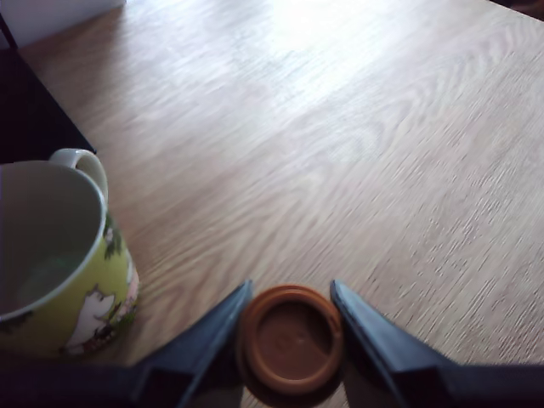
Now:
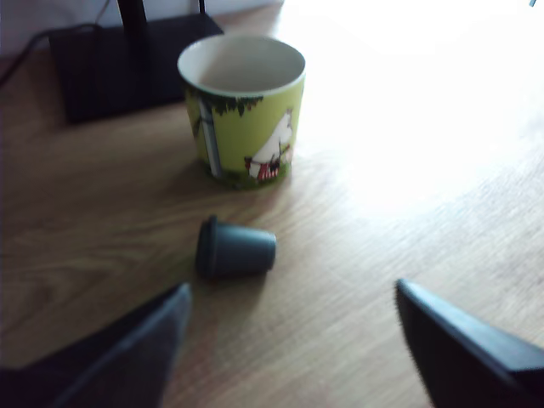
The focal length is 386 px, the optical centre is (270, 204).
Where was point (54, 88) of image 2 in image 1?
out of view
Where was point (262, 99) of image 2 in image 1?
[31, 313]
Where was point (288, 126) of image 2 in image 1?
[102, 299]
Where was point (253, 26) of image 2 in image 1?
[83, 56]
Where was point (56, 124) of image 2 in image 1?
out of view
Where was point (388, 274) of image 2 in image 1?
out of view
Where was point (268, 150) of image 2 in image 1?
[83, 332]
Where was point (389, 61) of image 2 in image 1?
[256, 91]
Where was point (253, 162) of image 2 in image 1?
[69, 348]
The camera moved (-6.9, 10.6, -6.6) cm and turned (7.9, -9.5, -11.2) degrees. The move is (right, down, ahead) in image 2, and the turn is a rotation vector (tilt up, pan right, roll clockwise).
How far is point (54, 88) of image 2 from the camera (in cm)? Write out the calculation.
In image 1: out of view, so can't triangulate
Depth ~ 37.1 cm
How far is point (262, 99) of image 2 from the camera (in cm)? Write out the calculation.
In image 1: (31, 313)
Lens distortion: small
Corrected for the turn = (31, 313) rotated by (-7.9, 9.5, 11.2) degrees = (84, 319)
Shift in y = 319 - 99 = 220 px
Pixels from centre = 319 - 204 = 115 px
Depth = (focal length * move down - pixels from centre * move ahead) / shift = (386 * 10.6 - 115 * (-6.6)) / 220 = (4091.6 - (-759)) / 220 = 4850.6 / 220 = 22.0 cm
